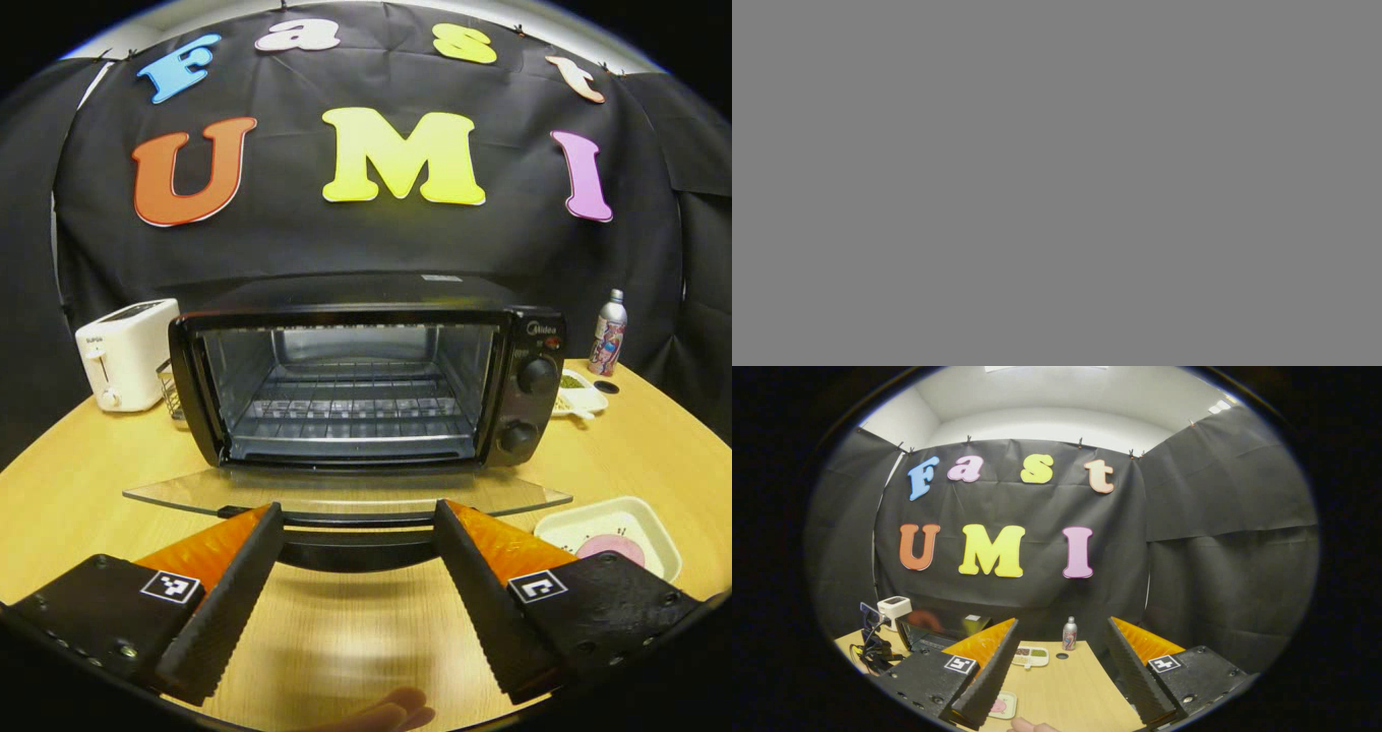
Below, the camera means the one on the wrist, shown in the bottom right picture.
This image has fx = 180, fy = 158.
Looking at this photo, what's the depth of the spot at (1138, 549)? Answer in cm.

~96.0 cm

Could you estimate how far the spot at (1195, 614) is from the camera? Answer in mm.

~548 mm

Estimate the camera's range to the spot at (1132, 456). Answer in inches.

~41.6 in

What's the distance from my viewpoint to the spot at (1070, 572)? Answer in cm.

~90.8 cm

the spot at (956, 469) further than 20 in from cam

yes

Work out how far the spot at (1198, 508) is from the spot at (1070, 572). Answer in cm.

~76.1 cm

